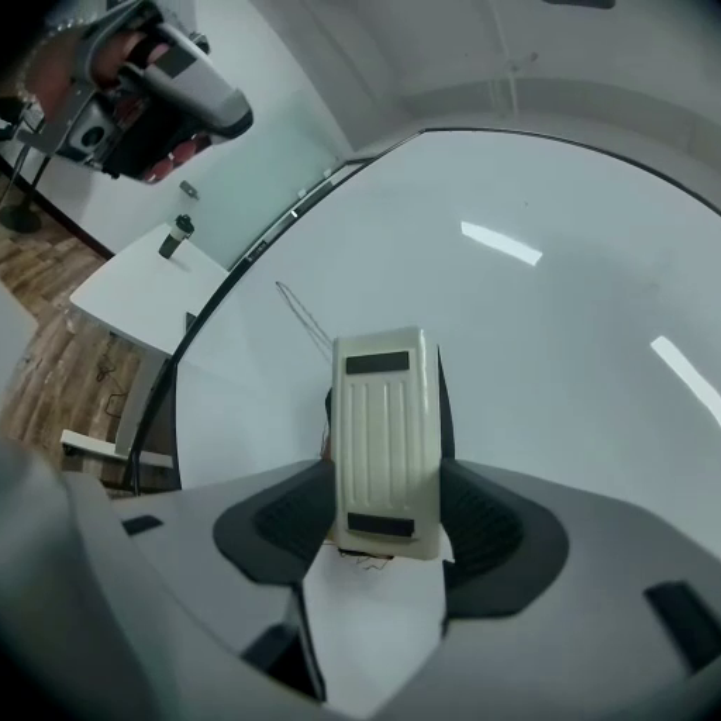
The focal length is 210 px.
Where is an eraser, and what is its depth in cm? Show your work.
Location: (385, 424)
Endpoints: (331, 443), (440, 443)
Apparent size = 440 - 331 = 109 px
Physical size ~ 5.0 cm
Depth = focal length * physical size / apparent size = 210 * 5.0 / 109 = 9.6 cm
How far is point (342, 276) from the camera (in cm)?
24.5
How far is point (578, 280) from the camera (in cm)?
13.1
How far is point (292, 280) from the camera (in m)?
0.29
